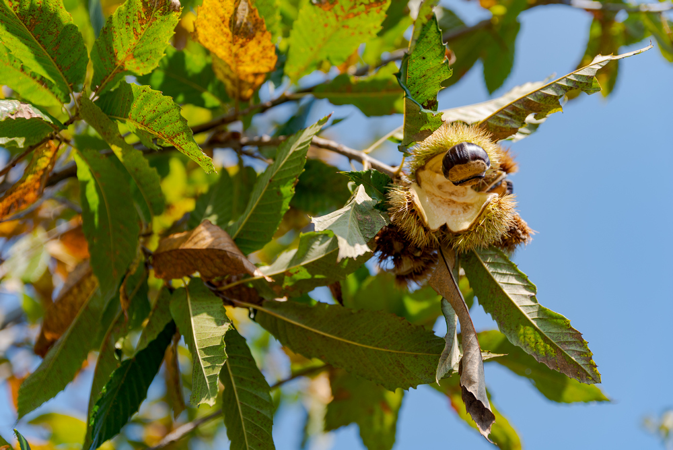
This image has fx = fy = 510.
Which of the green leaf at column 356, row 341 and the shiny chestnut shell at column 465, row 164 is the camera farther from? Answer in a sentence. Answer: That's the green leaf.
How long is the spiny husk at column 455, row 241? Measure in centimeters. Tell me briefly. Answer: 6.8 cm or so.
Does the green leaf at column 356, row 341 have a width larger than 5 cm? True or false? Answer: false
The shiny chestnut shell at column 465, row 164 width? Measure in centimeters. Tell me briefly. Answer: Something like 2.6 cm.
